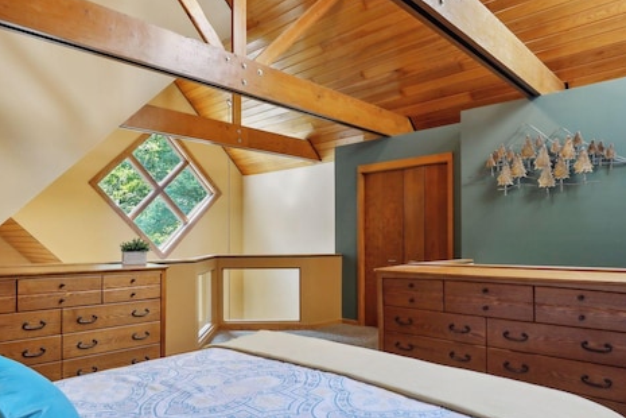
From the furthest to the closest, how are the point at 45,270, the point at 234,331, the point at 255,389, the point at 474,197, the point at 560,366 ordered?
the point at 234,331 → the point at 474,197 → the point at 45,270 → the point at 560,366 → the point at 255,389

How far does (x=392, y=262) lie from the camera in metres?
5.03

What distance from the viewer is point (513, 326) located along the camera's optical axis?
2366mm

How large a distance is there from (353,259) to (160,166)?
3414mm

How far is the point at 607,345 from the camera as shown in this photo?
209 centimetres

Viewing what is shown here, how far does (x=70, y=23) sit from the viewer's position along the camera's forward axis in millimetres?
2473

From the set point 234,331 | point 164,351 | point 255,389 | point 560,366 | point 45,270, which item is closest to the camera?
point 255,389

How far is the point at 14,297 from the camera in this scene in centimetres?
248

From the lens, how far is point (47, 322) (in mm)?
2595

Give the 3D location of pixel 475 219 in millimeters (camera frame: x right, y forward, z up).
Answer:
(1434, 3819, -99)

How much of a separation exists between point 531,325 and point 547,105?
199 centimetres

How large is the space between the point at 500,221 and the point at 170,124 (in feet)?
11.8

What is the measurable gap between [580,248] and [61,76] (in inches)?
163

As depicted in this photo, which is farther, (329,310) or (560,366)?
(329,310)

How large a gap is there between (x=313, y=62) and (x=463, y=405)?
4.56 metres

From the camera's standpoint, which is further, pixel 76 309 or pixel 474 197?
pixel 474 197

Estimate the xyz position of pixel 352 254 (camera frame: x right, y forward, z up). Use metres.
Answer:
(0.49, 5.37, -0.58)

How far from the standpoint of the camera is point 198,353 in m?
1.70

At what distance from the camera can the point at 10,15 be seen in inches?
88.5

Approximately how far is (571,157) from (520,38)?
1271 mm

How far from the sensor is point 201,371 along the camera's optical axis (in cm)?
147

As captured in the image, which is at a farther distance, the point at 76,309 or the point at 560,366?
the point at 76,309

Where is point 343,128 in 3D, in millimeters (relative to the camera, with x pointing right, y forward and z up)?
(400, 5706, 1036)
